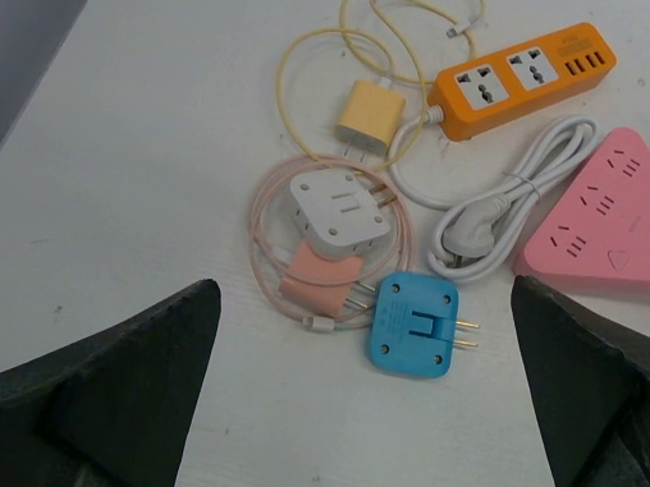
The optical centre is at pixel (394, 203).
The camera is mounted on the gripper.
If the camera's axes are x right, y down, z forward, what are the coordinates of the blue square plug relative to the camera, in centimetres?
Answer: (1.4, 8.0, 32.3)
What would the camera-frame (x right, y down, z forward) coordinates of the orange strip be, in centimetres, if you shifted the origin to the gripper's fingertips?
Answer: (10.7, -12.3, 24.2)
